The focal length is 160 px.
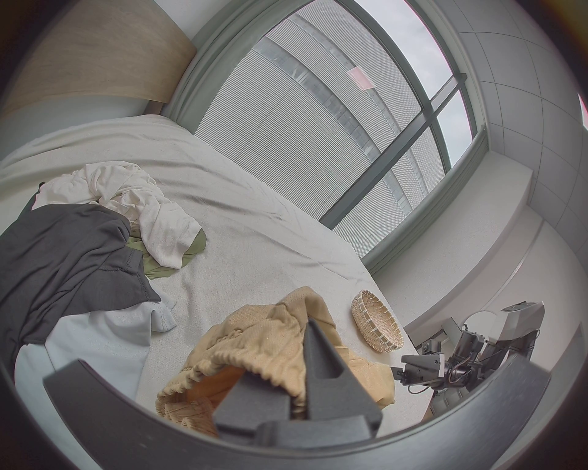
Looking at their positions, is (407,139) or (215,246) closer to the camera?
(215,246)

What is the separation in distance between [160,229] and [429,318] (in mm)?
2625

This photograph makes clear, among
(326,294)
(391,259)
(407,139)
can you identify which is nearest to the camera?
(326,294)

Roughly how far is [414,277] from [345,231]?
102.9cm

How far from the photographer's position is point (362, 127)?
43.49 inches

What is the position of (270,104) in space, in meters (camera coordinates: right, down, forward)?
(-0.158, -0.907, 0.899)

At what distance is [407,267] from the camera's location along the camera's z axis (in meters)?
1.644

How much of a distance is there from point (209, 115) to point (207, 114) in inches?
0.57

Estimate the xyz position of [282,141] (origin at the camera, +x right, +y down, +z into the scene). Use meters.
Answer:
(-0.081, -0.692, 1.068)

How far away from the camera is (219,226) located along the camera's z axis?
40.8 centimetres

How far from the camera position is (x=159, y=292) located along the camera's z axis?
190 mm

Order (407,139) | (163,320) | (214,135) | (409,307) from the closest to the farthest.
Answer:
1. (163,320)
2. (214,135)
3. (407,139)
4. (409,307)

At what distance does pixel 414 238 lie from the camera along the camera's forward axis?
5.388 ft

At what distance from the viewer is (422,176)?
1349 millimetres

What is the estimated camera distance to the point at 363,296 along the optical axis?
623mm

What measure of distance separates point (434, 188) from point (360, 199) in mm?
1026

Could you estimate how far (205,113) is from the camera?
0.825 meters

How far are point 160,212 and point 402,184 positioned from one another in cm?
182.3

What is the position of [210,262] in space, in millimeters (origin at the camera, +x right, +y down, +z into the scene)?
(-174, 57, 310)

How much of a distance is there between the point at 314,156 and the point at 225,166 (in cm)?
72.7

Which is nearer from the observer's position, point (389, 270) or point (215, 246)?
point (215, 246)

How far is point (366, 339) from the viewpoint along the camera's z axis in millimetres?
436

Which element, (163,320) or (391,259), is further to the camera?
(391,259)
